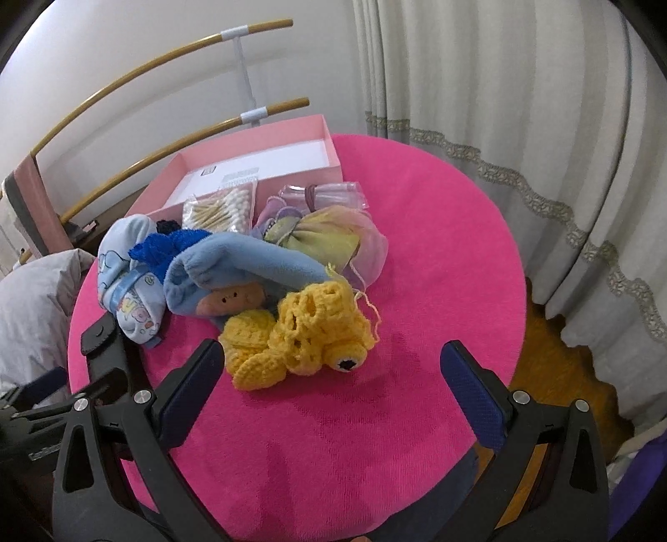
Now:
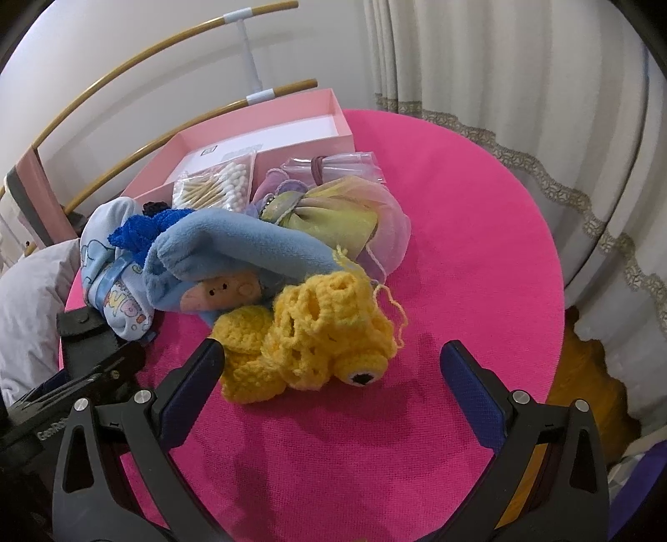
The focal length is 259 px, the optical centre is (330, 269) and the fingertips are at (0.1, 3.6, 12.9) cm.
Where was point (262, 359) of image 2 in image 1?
[268, 350]
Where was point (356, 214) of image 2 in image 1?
[341, 236]
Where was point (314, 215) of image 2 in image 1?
[308, 238]
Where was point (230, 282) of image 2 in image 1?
[240, 291]
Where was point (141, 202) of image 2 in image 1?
[154, 220]
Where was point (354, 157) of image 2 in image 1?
[341, 187]
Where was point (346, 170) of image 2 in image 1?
[334, 197]
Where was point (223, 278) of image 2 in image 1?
[235, 288]
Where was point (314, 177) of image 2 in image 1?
[307, 204]
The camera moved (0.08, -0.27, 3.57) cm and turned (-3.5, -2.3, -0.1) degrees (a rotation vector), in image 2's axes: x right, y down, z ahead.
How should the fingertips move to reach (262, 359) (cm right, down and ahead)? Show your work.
In image 1: (268, 350)
Lens distortion: small
Corrected for the turn = (268, 350) rotated by (3.5, 2.3, 0.1) degrees = (280, 332)
Parallax in y = 332 - 359 = -27 px
Pixels from centre = 332 - 269 = 63 px
Depth = (focal length * move down - pixels from centre * move ahead) / parallax = (259 * (-0.27) - 63 * 3.57) / (-27) = (-69.93 - 224.91) / (-27) = -294.84 / (-27) = 10.9 cm
Right of the camera: about -3.0 cm
Down from the camera: about 4.0 cm
Offset = (right, down, depth) - fingertips = (-3.0, 4.0, 10.9) - (0.1, 3.6, 12.9) = (-3.1, 0.4, -2.0) cm
If I closed now, would that point be between the fingertips? maybe
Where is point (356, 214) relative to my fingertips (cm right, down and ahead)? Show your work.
In image 1: (341, 236)
Lens distortion: small
Corrected for the turn = (341, 236) rotated by (3.5, 2.3, 0.1) degrees = (352, 220)
Parallax in y = 220 - 214 = 6 px, too small to triangulate
Estimated depth: about 14.0 cm
Right of the camera: about 1.5 cm
Down from the camera: about -3.1 cm
Offset = (right, down, depth) - fingertips = (1.5, -3.1, 14.0) - (0.1, 3.6, 12.9) = (1.4, -6.7, 1.1) cm
If I closed now, would that point be between the fingertips? no
